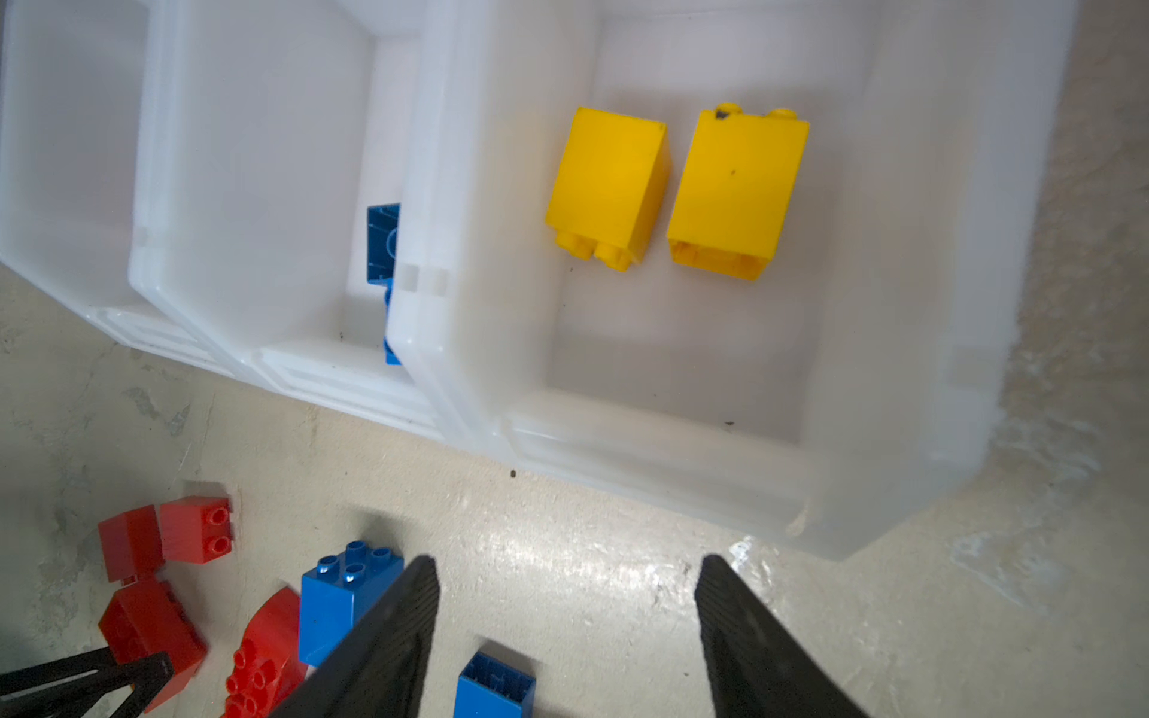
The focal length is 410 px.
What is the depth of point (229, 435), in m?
0.253
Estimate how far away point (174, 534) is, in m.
0.247
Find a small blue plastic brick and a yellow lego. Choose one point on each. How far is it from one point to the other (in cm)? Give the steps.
Small blue plastic brick: pixel (497, 689), depth ~ 17.9 cm
Yellow lego: pixel (739, 173), depth ~ 12.2 cm
Gap across the image ~ 20.8 cm
Depth gap = 17.9 - 12.2 = 5.7 cm
Distance = sqrt(gap across the image**2 + depth gap**2) = sqrt(20.8**2 + 5.7**2) = 21.6 cm
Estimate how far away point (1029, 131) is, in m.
0.068
